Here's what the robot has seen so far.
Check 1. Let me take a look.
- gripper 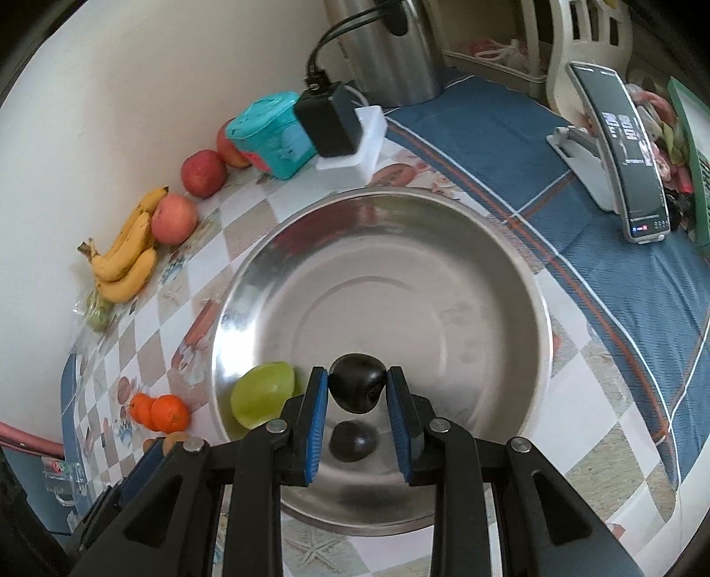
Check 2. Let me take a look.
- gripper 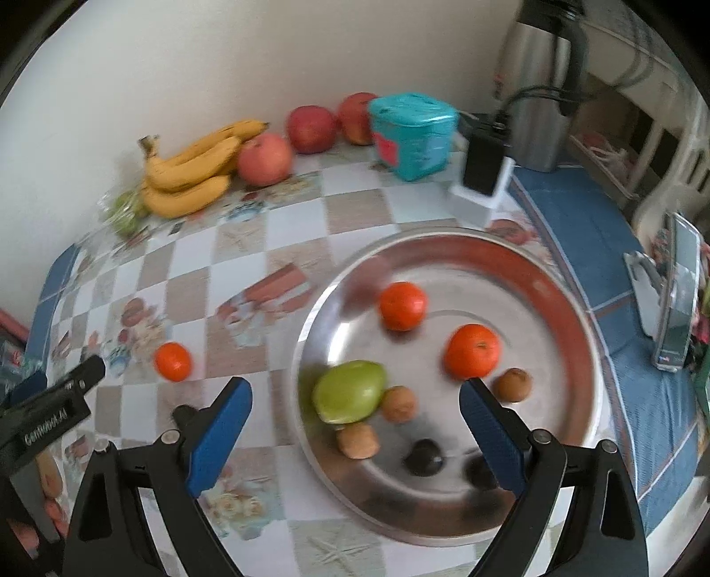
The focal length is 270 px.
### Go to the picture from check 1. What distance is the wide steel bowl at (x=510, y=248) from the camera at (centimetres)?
About 14.1cm.

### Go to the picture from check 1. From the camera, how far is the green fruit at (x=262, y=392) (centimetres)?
About 16.5cm.

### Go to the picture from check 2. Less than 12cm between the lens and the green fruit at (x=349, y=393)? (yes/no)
No.

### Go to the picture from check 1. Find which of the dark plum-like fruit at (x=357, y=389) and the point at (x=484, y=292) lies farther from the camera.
The point at (x=484, y=292).

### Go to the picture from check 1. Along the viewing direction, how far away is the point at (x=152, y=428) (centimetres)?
About 20.0cm.

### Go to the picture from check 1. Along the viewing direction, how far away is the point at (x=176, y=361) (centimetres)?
About 24.7cm.

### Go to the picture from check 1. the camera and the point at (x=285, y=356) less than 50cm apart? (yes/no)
Yes.

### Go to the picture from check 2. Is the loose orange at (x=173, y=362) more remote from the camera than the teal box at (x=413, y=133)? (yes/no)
No.

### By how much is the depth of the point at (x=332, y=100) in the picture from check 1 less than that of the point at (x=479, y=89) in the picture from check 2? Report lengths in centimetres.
15.8cm.

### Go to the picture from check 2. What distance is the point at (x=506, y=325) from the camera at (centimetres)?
About 19.9cm.

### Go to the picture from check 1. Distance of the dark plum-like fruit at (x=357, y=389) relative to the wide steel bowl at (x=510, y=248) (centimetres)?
About 11.8cm.

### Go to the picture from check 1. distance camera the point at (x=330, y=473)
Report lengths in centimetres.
About 15.8cm.

